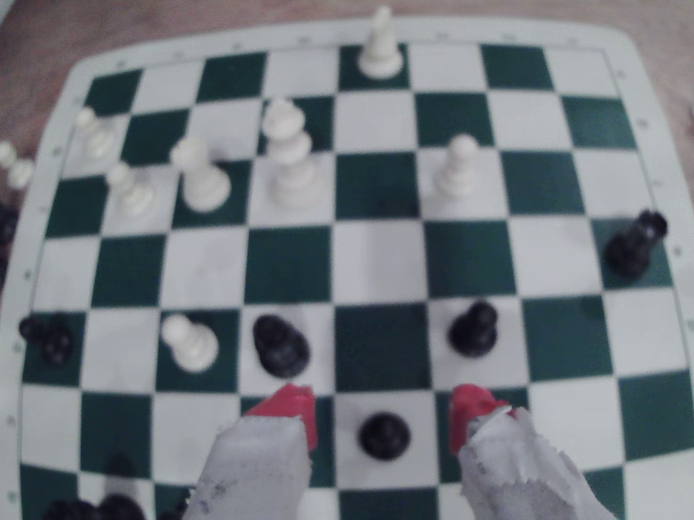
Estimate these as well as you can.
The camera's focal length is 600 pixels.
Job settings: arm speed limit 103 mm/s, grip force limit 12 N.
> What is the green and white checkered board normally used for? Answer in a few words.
Playing chess
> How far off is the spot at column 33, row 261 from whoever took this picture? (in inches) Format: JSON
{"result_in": 9.7}
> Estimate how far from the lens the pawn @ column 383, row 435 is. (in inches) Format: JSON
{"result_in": 7.3}
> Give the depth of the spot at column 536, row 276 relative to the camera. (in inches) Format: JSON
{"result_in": 9.1}
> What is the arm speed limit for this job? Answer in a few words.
103 mm/s
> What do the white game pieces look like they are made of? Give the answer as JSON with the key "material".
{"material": "plastic"}
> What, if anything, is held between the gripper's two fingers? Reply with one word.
Nothing
